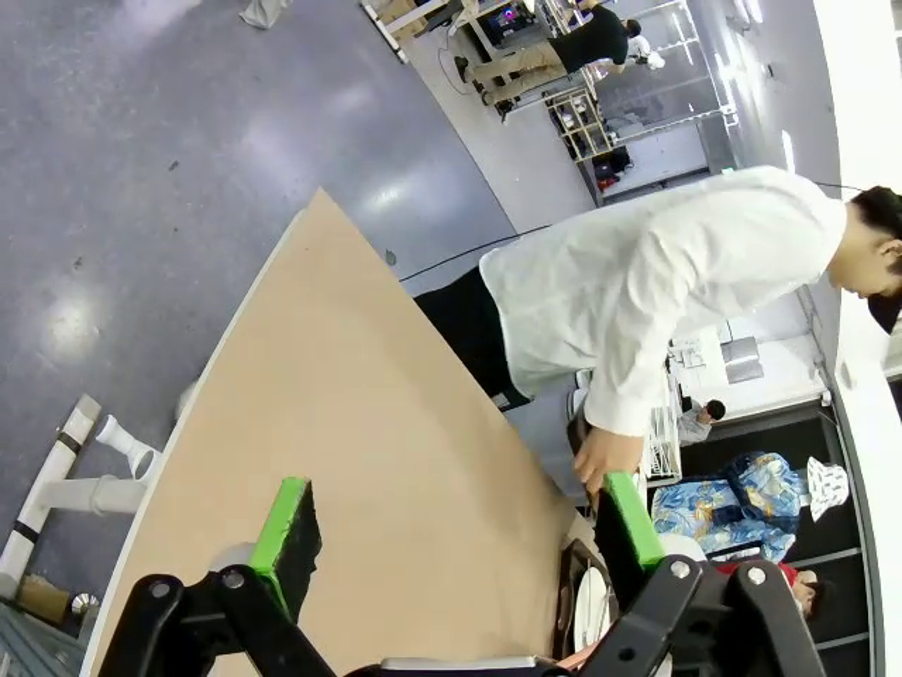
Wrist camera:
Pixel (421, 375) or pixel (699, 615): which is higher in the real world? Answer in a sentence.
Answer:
It's pixel (699, 615).
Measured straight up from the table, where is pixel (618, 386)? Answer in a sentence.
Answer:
It's 0.197 metres up.
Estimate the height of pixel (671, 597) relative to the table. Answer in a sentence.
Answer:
It's 0.317 metres up.
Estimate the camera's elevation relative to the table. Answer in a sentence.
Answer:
The camera is at 0.332 metres.
